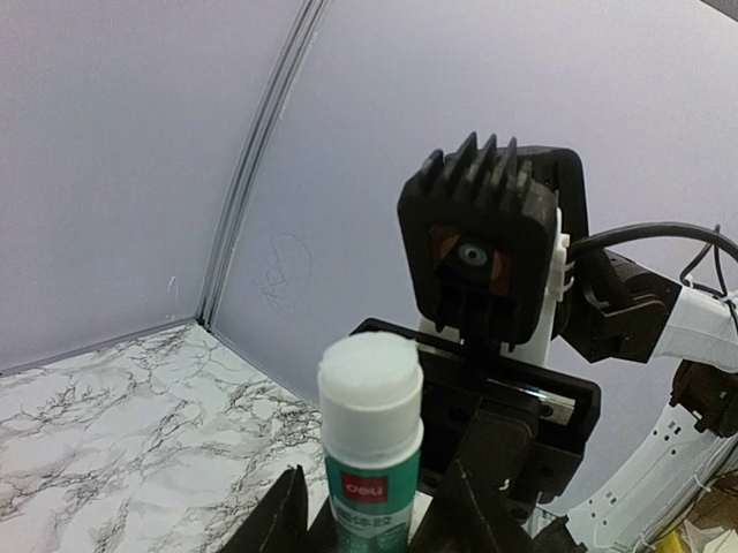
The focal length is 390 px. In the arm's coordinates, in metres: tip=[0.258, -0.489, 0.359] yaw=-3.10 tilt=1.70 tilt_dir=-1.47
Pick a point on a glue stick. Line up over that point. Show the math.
Glue stick: at (370, 375)
Where the gripper would land: (380, 487)
Offset right in the image ≈ -0.019 m
Offset up in the image ≈ -0.020 m (measured in the arm's xy plane; from this camera angle, the point appears above the landing spot)
Image right, in the arm's axes = (cos(yaw), sin(yaw)) = (cos(-3.10), sin(-3.10)) = (-0.999, -0.042)
Image up, in the arm's axes = (-sin(yaw), cos(yaw)) = (0.042, -0.999)
Move = offset right × image right + offset up × image up = -0.019 × (-0.999, -0.042) + (-0.020) × (0.042, -0.999) = (0.018, 0.021) m
Target = tip + move = (0.258, -0.489) + (0.018, 0.021) = (0.276, -0.468) m
Length of the move = √(0.018² + 0.021²) = 0.028 m
Already lined up (within 0.02 m)? 0.028 ≥ 0.02, so no
